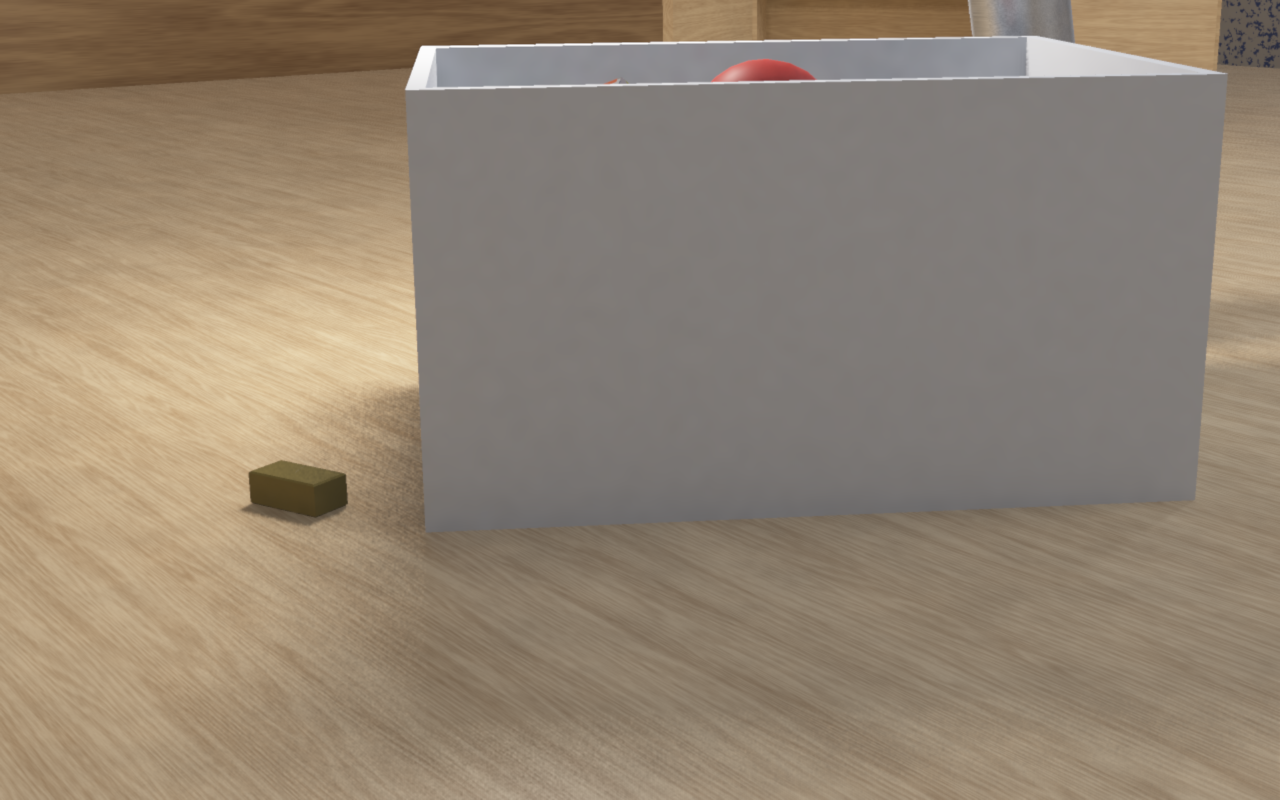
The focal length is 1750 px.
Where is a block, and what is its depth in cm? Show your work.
Location: (298, 488)
Edge pixels: (249, 478), (347, 498)
Apparent size = sqrt((347 - 249)**2 + (498 - 478)**2) = 100 px
Real size ~ 5.3 cm
Depth = focal length * real size / apparent size = 1750 * 5.3 / 100 = 92.8 cm
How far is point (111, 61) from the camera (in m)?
3.34
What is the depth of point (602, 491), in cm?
88.3
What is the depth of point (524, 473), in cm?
87.6
